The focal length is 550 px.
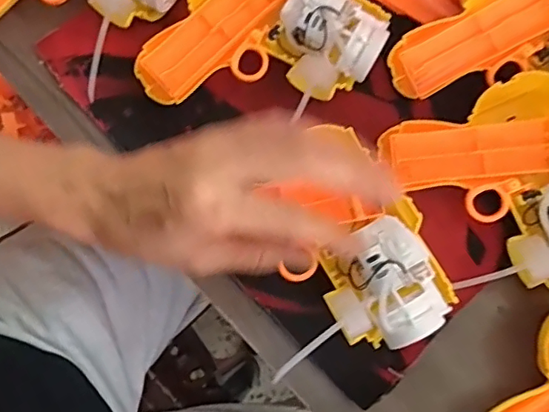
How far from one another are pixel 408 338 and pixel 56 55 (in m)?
0.292

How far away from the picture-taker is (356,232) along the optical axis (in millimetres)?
335

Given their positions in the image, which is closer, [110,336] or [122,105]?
[122,105]

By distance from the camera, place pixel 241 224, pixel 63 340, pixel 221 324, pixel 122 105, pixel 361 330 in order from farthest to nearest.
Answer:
pixel 221 324 > pixel 63 340 > pixel 122 105 > pixel 361 330 > pixel 241 224

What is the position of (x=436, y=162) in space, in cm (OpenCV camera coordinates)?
(10.2, -2.8, 36.2)

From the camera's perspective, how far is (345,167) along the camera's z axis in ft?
0.819

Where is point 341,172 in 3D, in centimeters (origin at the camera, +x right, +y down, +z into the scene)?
(2.9, -1.5, 25.0)

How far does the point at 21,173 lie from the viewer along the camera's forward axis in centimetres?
28.2

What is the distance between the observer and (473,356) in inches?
14.21

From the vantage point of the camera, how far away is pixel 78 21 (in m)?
0.365

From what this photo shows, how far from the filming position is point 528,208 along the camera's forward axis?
0.355 metres

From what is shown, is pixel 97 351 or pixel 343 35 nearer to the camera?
pixel 343 35

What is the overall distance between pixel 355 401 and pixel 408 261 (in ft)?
0.311

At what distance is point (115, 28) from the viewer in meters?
0.359

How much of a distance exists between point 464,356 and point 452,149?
13.0 centimetres

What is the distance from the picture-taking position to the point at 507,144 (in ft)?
1.166

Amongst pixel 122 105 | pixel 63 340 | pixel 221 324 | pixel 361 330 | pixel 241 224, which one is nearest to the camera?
pixel 241 224

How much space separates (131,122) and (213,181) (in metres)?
0.147

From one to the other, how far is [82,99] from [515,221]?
0.967 ft

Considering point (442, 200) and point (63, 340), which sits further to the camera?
point (63, 340)

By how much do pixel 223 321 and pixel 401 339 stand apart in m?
0.759

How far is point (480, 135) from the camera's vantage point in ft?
1.173

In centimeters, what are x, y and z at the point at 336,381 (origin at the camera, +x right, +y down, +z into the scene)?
(3.7, 11.0, 35.1)
